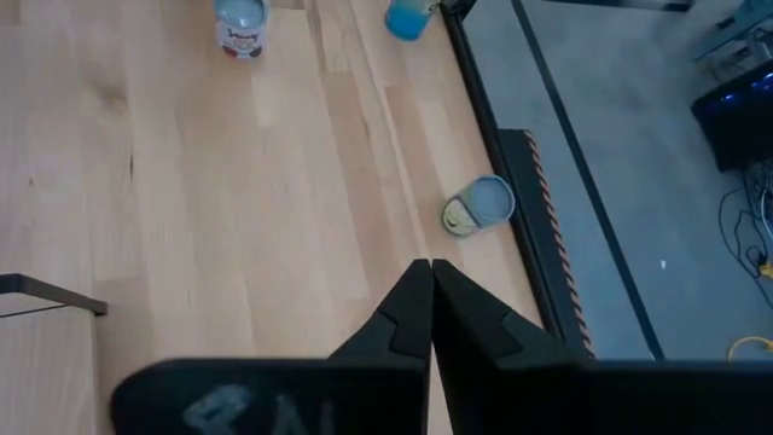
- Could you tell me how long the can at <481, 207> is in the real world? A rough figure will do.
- 4in.
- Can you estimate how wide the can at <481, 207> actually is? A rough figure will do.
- 2in.
